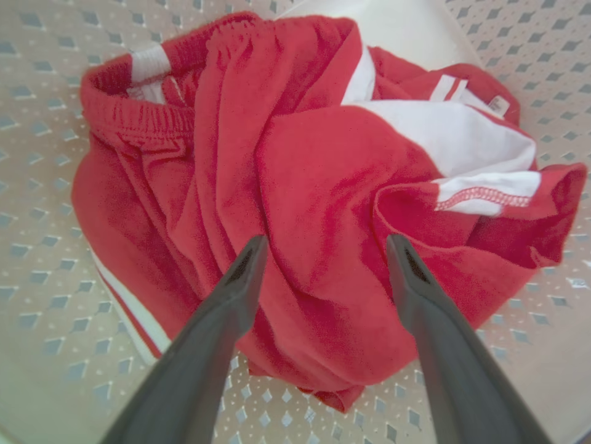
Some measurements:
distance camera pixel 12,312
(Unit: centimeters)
Roughly 13.4 centimeters.

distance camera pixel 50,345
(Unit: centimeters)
Roughly 14.5 centimeters.

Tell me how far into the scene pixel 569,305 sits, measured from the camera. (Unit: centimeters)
Roughly 13.7 centimeters.

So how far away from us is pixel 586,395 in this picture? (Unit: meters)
Roughly 0.110 meters.

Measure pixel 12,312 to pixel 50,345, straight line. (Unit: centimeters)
Roughly 2.3 centimeters.

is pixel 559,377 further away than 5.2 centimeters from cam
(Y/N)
Y.

